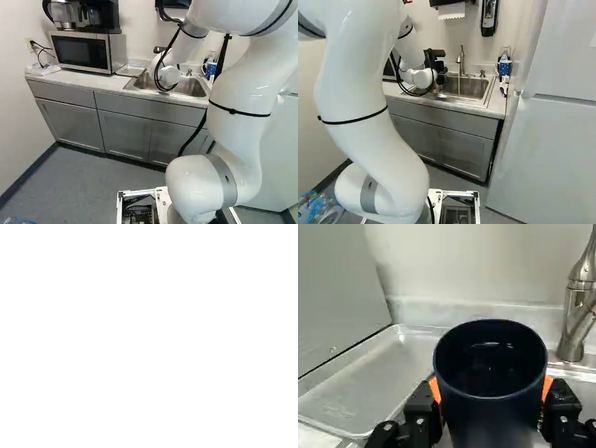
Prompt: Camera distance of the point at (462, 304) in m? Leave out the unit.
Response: 0.516

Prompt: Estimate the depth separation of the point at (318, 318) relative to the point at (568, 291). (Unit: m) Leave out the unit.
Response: 0.135

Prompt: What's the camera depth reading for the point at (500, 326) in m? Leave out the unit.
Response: 0.152

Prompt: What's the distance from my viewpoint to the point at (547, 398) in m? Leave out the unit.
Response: 0.118

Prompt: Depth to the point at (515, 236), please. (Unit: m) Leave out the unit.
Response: 0.402

